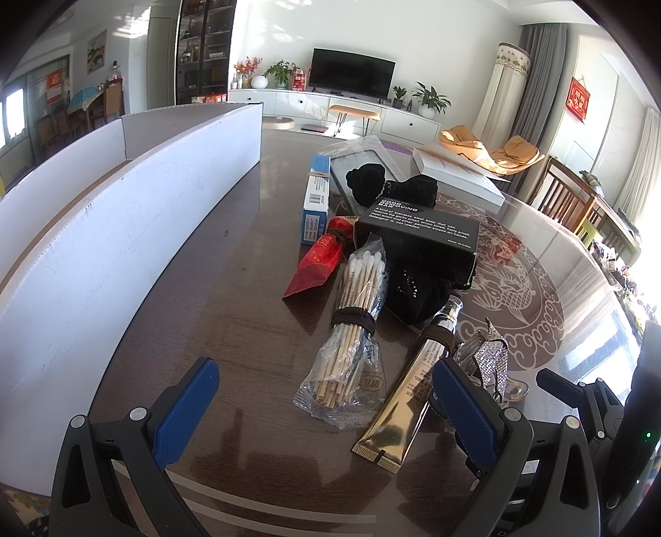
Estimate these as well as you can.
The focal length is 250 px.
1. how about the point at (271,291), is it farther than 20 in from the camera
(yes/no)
no
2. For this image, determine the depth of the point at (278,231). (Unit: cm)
approximately 25.6 cm
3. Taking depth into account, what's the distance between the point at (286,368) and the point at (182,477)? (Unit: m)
approximately 0.102 m
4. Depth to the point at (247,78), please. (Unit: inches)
approximately 84.0 in
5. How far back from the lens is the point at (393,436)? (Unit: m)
approximately 0.132 m
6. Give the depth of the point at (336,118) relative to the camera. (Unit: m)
approximately 2.309 m
